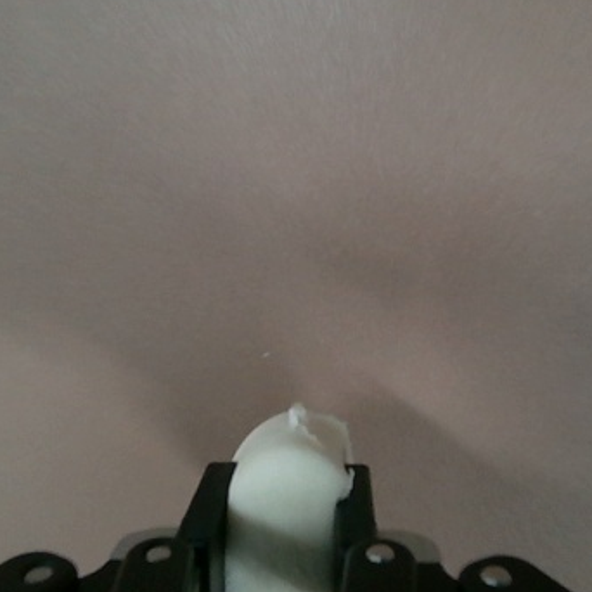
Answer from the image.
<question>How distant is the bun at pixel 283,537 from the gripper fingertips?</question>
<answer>Approximately 31 millimeters</answer>
